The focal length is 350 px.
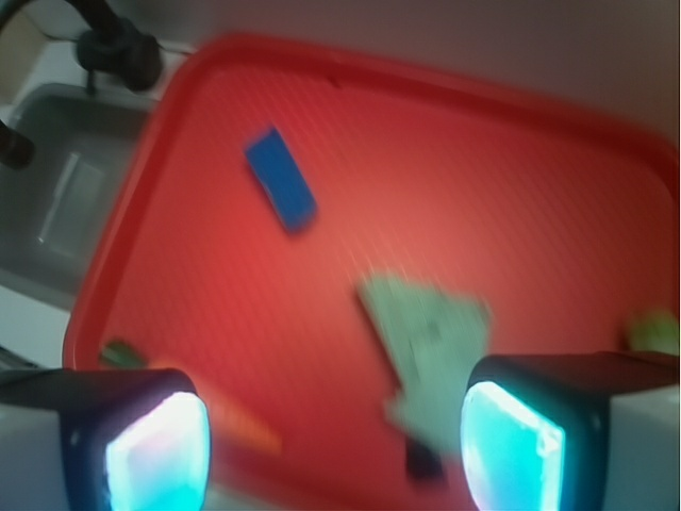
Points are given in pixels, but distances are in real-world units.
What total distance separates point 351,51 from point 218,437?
0.293 m

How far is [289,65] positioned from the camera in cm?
27.3

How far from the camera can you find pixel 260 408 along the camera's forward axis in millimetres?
235

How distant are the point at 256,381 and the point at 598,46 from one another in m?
0.310

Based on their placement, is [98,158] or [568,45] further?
[98,158]

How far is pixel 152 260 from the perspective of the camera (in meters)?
0.259

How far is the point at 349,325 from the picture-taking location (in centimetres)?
24.0

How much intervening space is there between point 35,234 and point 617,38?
18.00 inches

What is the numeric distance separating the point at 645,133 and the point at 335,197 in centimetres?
23.5

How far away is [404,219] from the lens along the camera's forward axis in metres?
0.250

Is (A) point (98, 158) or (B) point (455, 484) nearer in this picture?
(B) point (455, 484)

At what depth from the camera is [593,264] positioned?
0.234 metres

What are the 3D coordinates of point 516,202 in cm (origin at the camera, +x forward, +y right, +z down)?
(24.7, 13.8, -4.1)

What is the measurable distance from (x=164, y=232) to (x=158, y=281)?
3.7cm

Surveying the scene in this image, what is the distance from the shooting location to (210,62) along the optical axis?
27.5cm

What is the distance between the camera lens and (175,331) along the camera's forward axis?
248 millimetres

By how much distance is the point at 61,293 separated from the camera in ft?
0.903

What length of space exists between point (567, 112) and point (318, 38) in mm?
192

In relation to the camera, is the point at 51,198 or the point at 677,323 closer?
the point at 677,323

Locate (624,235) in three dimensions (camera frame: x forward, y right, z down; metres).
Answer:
(0.236, 0.216, -0.018)

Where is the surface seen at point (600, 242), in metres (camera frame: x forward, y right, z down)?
(0.236, 0.197, -0.013)
